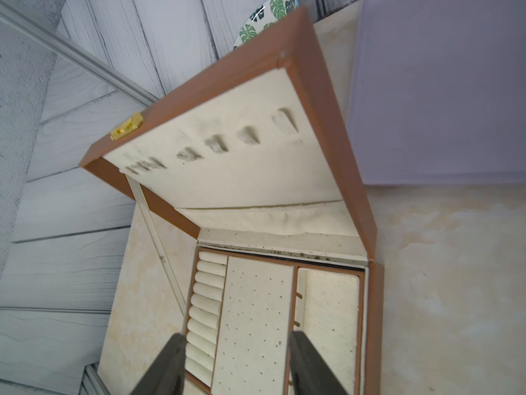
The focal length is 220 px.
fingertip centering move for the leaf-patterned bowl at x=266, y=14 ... 45 millimeters to the right / 191 millimeters up
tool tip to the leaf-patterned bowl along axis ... 378 millimeters
